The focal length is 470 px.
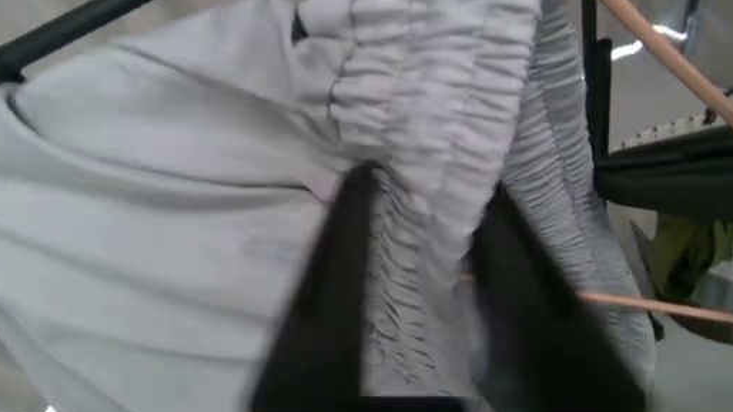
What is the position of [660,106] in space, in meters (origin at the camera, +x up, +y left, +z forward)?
(0.342, -1.011, 1.537)

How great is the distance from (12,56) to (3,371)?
140.5 cm

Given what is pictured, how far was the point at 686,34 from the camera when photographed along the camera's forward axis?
154.2 centimetres

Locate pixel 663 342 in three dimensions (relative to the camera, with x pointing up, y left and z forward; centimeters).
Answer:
(-32.5, -70.7, 108.6)

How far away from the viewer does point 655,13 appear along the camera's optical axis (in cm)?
166.5

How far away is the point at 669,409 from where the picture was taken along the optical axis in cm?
100.4

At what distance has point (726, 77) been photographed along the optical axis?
1465 millimetres

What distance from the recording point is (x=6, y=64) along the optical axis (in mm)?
407

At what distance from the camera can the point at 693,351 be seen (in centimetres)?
106.1

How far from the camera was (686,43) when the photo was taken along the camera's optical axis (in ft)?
5.051

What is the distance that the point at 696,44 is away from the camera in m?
1.513

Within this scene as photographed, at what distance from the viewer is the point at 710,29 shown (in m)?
1.444

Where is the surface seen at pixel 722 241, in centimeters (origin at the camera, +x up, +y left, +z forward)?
(-5.7, -57.0, 72.3)
